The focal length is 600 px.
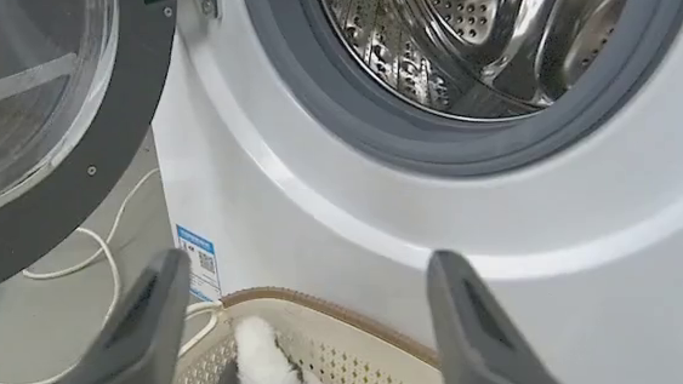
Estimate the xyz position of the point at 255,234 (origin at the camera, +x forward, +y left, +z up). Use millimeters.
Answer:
(625, 92, -44)

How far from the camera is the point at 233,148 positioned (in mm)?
586

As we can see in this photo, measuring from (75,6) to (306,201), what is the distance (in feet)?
0.837

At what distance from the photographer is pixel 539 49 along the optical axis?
29.53 inches

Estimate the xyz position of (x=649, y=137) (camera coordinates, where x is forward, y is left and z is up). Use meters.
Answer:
(0.371, -0.183, 0.032)

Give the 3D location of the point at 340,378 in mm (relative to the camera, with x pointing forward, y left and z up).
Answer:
(599, 2, -191)

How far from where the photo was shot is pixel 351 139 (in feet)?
1.693

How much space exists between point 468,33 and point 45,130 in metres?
0.517

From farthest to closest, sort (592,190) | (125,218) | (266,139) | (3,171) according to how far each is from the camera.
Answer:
(125,218) > (266,139) > (3,171) > (592,190)

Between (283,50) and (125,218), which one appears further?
(125,218)

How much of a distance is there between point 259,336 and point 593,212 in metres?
0.313

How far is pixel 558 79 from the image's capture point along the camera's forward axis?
29.07 inches

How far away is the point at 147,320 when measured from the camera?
8.9 cm

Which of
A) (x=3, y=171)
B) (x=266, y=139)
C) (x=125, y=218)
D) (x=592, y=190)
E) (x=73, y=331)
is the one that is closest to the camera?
(x=592, y=190)

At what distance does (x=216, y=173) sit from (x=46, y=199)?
0.179m

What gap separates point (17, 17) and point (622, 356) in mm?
503

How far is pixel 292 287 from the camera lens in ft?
2.044

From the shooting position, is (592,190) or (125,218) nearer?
(592,190)

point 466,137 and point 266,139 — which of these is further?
point 266,139

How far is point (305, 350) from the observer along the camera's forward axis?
0.607m

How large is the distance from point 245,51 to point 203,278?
316mm

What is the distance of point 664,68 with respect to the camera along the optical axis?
353 mm

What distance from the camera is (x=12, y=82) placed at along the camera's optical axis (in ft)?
1.470
